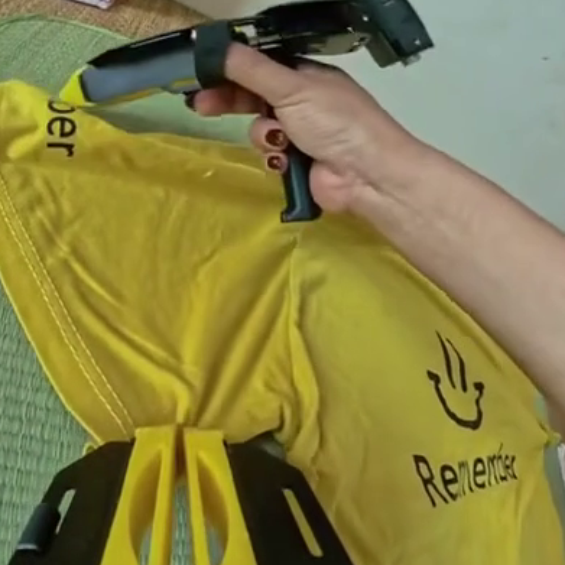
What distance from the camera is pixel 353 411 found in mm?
249

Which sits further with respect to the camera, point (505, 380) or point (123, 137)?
point (505, 380)

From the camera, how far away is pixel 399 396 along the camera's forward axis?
301 mm

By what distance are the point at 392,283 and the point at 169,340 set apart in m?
0.26

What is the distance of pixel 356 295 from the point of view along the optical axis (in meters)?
0.33

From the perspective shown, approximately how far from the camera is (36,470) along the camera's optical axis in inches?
4.79

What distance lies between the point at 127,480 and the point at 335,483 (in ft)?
0.50

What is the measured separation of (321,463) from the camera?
0.677ft

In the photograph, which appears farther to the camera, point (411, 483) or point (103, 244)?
point (411, 483)

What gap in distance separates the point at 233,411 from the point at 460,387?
0.30 m

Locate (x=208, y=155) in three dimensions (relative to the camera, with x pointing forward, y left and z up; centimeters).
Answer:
(30.7, 5.0, 9.7)

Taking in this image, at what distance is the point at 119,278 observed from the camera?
0.19 metres

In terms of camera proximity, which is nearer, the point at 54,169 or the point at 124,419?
the point at 124,419

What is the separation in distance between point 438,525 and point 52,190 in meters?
0.33

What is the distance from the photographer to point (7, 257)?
165 millimetres

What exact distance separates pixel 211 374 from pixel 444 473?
22.4cm

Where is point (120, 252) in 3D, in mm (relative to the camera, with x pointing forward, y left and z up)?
(204, 81, 19)

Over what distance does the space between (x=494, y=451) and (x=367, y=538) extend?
0.27 m

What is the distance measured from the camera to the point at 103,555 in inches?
2.37

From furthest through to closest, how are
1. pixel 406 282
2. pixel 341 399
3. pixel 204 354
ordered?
pixel 406 282
pixel 341 399
pixel 204 354

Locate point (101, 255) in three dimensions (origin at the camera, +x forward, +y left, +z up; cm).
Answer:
(19.6, 8.8, 1.8)

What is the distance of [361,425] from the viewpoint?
24.8 centimetres

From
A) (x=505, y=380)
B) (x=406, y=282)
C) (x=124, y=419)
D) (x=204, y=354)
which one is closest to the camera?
(x=124, y=419)
